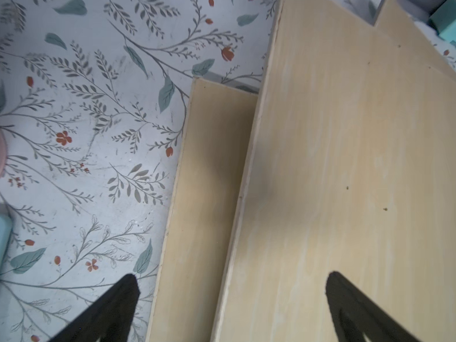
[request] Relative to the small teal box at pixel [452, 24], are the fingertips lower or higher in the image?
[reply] Lower
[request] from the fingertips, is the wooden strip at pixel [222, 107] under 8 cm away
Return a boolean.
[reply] False
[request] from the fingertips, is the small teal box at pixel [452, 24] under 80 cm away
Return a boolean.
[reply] True
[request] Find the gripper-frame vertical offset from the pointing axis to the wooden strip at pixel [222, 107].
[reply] Up by 5.4 cm
